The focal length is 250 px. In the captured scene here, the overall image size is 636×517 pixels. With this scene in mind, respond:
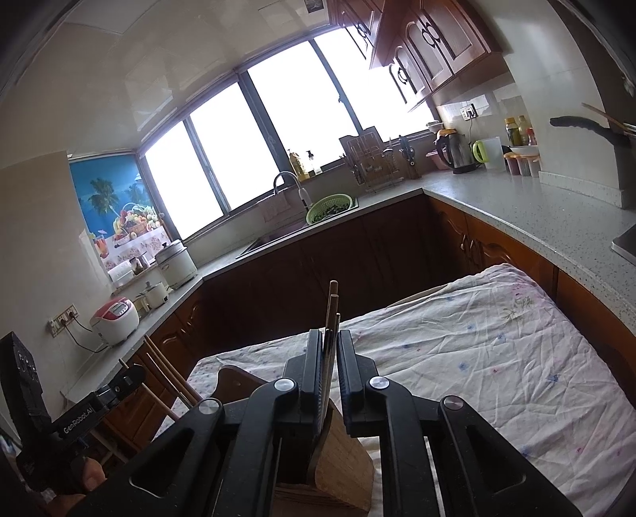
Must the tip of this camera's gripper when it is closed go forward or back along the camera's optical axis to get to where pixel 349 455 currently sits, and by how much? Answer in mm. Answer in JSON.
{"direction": "forward", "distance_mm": 30}

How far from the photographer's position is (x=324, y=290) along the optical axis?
1415mm

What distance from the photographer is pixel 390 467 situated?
0.143 ft

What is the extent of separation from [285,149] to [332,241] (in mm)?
1039

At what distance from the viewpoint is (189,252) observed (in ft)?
6.910

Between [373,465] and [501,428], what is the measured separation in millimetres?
147

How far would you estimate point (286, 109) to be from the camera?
65.72 inches

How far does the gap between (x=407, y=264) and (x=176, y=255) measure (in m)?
1.531

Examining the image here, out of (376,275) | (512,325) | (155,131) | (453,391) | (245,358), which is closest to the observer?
(453,391)

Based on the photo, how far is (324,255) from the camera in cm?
132.5

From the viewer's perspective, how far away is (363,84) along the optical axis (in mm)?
1518

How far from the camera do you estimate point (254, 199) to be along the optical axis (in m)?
1.970

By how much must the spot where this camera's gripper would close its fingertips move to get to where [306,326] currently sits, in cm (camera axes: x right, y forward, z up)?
(-10.6, 140.9, -30.5)

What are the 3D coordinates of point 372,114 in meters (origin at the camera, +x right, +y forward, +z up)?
(0.390, 1.617, 1.247)

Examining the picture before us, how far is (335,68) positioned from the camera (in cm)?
147.7

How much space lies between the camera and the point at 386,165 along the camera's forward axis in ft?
4.704

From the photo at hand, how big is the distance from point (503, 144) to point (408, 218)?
657mm

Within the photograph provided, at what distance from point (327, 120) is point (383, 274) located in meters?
1.302

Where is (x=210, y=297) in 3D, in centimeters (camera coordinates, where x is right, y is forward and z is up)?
(-75.1, 150.1, -16.3)

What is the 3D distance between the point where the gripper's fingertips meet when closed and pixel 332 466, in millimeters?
99

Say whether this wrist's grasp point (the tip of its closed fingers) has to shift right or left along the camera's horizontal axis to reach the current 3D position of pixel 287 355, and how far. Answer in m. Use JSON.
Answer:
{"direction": "left", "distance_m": 0.071}

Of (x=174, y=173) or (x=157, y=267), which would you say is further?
(x=174, y=173)

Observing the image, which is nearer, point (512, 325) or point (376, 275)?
point (512, 325)

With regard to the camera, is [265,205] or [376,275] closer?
[376,275]

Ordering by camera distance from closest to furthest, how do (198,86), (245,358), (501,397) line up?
1. (501,397)
2. (245,358)
3. (198,86)

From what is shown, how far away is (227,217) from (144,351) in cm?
140.3

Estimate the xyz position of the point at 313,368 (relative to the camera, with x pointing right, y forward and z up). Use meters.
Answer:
(-0.004, 0.088, -0.036)
